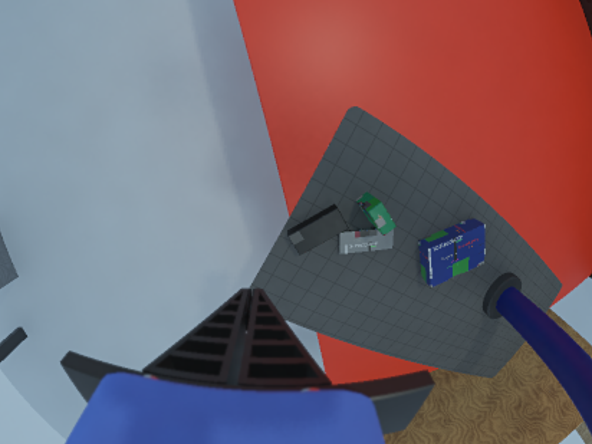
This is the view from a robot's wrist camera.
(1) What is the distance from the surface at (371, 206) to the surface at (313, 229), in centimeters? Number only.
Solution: 7.1
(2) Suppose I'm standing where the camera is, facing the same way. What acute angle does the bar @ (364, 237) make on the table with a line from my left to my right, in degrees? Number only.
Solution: 4
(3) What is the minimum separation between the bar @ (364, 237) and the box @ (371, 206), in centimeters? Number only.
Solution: 0.9
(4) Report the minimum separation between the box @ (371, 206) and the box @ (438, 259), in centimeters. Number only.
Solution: 7.2
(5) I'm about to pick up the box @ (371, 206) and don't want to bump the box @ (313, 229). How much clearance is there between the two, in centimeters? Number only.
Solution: 2.4
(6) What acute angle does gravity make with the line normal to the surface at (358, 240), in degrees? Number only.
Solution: 0
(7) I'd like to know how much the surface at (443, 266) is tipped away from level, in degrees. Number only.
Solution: 0
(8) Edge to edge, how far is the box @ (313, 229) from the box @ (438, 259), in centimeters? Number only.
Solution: 11.0
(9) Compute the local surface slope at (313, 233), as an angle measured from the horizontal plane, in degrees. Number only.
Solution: 1
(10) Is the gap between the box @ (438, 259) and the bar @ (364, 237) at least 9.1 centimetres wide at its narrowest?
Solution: no
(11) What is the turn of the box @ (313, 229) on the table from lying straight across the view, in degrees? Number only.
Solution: 30
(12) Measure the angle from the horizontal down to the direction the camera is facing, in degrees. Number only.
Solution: 72
